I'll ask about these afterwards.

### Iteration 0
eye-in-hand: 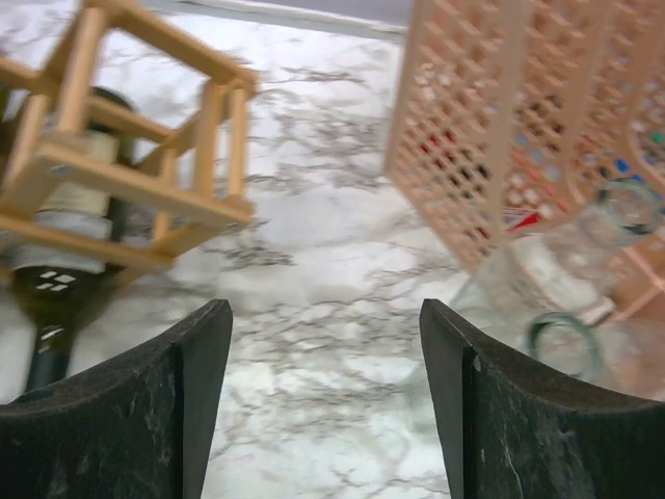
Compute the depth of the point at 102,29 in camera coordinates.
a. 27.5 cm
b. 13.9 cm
a.

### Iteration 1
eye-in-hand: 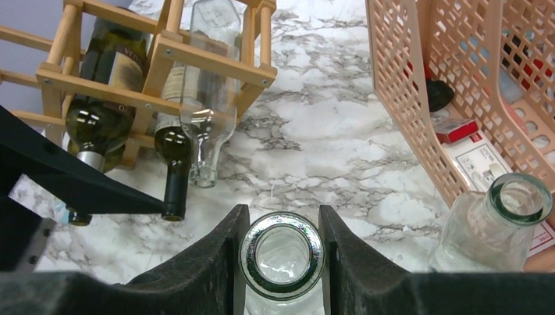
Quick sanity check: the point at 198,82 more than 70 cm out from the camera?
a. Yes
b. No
b.
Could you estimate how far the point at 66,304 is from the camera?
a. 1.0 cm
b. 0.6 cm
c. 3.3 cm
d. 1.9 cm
c.
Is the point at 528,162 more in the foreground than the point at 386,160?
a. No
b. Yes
b.
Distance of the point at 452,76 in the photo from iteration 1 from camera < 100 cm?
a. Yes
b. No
a.

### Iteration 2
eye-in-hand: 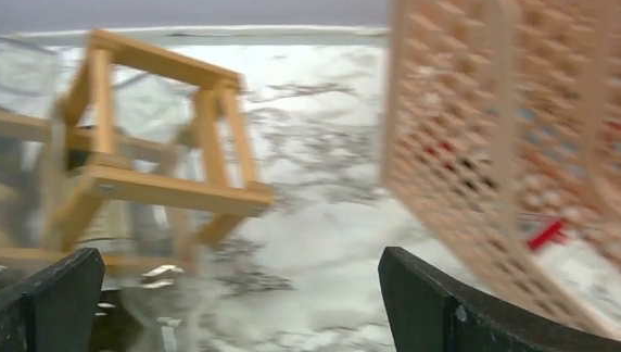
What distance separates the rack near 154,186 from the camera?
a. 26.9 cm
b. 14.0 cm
a.
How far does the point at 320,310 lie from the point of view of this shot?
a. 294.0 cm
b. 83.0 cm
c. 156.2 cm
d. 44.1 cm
d.
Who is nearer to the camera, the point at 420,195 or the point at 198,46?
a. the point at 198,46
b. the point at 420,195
b.
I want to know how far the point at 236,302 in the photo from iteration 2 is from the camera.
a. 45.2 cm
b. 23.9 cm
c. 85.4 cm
a.
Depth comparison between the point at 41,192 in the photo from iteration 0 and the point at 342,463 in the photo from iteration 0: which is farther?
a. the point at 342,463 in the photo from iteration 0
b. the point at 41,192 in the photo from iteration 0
a.
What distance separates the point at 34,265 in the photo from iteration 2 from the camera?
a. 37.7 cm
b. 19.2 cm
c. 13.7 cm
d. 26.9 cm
d.
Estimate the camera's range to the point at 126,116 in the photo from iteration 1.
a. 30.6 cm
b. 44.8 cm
b.
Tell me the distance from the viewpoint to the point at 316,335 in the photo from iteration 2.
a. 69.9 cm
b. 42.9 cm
b.
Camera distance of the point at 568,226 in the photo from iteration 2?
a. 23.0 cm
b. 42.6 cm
b.
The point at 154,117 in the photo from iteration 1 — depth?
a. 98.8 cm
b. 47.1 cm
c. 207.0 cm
b.
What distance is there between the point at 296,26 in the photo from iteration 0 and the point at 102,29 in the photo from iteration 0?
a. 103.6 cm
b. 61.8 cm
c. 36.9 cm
c.
